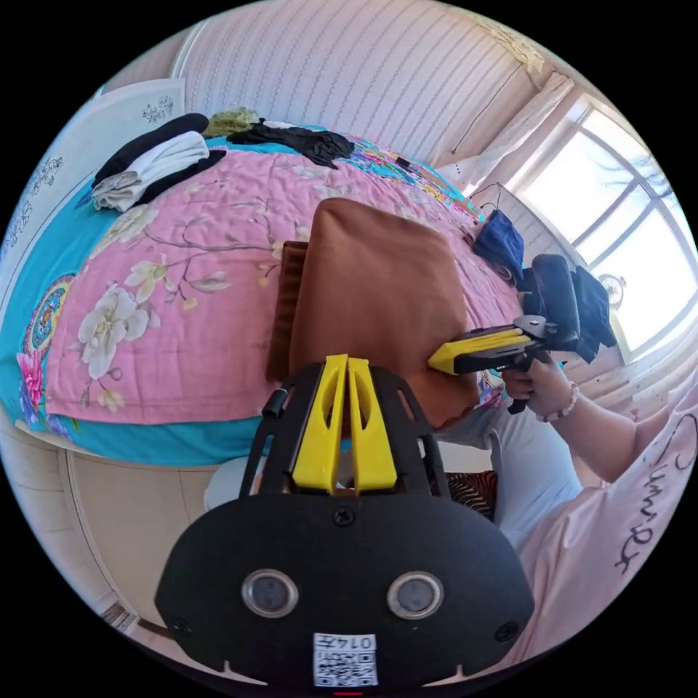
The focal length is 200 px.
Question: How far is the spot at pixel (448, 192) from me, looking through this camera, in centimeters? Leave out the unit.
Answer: 108.8

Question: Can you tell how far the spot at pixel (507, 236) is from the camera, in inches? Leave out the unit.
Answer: 24.5

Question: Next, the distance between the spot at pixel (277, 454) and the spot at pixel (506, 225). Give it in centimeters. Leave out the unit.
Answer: 109.1

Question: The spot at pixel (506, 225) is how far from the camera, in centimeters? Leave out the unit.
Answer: 63.4

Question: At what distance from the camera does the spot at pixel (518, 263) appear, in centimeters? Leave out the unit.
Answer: 59.7

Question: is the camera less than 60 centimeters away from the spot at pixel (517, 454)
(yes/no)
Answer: yes

